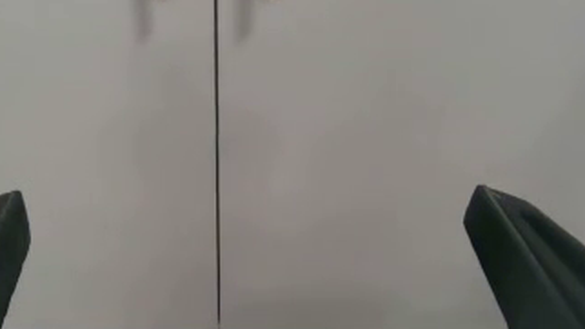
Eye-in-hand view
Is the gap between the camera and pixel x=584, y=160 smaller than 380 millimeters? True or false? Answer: False
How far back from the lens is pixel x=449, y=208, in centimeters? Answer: Pixel x=449, y=208 sits about 64.6 centimeters away.
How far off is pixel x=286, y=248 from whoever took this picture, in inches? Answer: Close to 26.0 inches.
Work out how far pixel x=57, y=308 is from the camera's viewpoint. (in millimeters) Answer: I'd estimate 703 millimeters.
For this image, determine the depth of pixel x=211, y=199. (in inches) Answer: About 24.0 inches.
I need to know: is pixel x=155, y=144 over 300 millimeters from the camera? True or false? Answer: True
